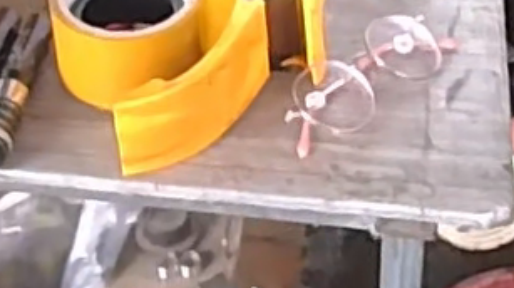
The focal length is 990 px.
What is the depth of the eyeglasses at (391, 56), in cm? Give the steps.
Edges: (296, 155), (452, 40)
True span ≈ 11.8 cm
Apparent span = sqrt((452 - 296)^2 + (155 - 40)^2) = 194 px
Distance from the camera = focal length * true span / apparent span = 990 * 11.8 / 194 = 60.2 cm
